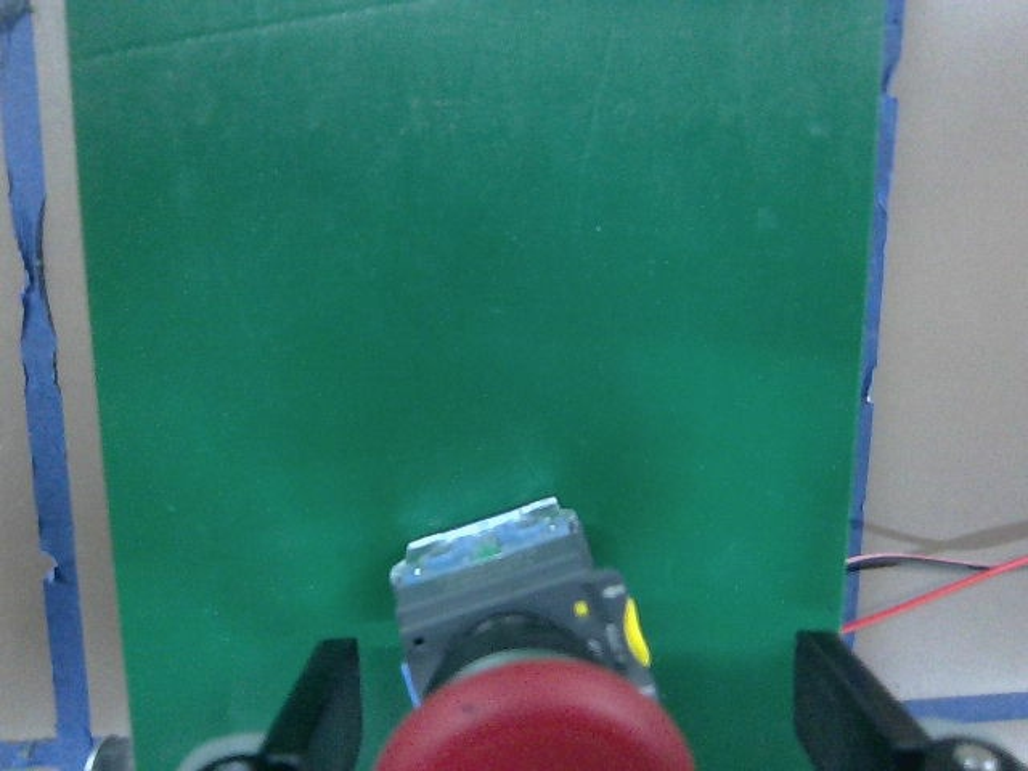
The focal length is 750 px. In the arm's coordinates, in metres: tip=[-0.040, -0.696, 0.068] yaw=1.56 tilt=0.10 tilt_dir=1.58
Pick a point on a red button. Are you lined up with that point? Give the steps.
Red button: pixel (530, 715)
Going straight down, the gripper lands at: (572, 654)
Error right in the image ≈ -0.013 m
Error up in the image ≈ 0.012 m (as if seen from straight overhead; perspective puts the point's pixel below the landing spot)
Image right, in the arm's axes = (cos(yaw), sin(yaw)) = (cos(1.56), sin(1.56)) = (0.011, 1.000)
Image up, in the arm's axes = (-sin(yaw), cos(yaw)) = (-1.000, 0.011)
Move = error right × image right + error up × image up = -0.013 × (0.011, 1.000) + 0.012 × (-1.000, 0.011) = (-0.012, -0.013) m
Goal = tip + move = (-0.040, -0.696) + (-0.012, -0.013) = (-0.052, -0.709) m
Distance to move = √((-0.012)² + (-0.013)²) = 0.018 m
Lined up (within 0.02 m)? 0.018 < 0.02, so yes
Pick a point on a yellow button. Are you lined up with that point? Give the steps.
Yellow button: pixel (633, 630)
Going straight down, the gripper lands at: (572, 654)
Error right in the image ≈ 0.010 m
Error up in the image ≈ 0.012 m
Image right, in the arm's axes = (cos(yaw), sin(yaw)) = (cos(1.56), sin(1.56)) = (0.011, 1.000)
Image up, in the arm's axes = (-sin(yaw), cos(yaw)) = (-1.000, 0.011)
Move = error right × image right + error up × image up = 0.010 × (0.011, 1.000) + 0.012 × (-1.000, 0.011) = (-0.012, 0.010) m
Goal = tip + move = (-0.040, -0.696) + (-0.012, 0.010) = (-0.052, -0.686) m
Distance to move = √((-0.012)² + 0.010²) = 0.016 m
Lined up (within 0.02 m)? 0.016 < 0.02, so yes
